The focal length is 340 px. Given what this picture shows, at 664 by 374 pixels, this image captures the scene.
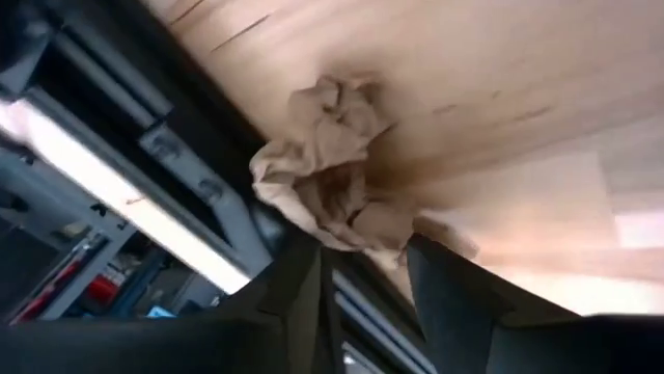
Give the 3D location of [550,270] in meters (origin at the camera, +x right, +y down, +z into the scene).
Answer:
(0.081, 0.030, 0.125)

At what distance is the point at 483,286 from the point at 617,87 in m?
0.052

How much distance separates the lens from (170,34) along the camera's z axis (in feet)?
0.346

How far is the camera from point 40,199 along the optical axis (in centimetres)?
158.4

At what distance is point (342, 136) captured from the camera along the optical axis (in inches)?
3.60

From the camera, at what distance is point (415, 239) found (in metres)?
0.099

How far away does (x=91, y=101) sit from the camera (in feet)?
0.428

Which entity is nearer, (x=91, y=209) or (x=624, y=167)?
(x=624, y=167)

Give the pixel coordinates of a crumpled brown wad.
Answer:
[331, 165]

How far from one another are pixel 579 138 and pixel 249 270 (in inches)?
4.76

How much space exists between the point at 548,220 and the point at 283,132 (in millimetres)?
93

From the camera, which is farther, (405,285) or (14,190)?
(14,190)

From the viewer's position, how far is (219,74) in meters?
0.111

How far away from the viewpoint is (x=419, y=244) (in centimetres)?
9.3

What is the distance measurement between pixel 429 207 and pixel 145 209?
197mm

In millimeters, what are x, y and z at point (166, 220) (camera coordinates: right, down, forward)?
(-118, 21, 235)

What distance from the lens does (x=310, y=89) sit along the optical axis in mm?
94

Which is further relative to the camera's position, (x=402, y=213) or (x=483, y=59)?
(x=402, y=213)
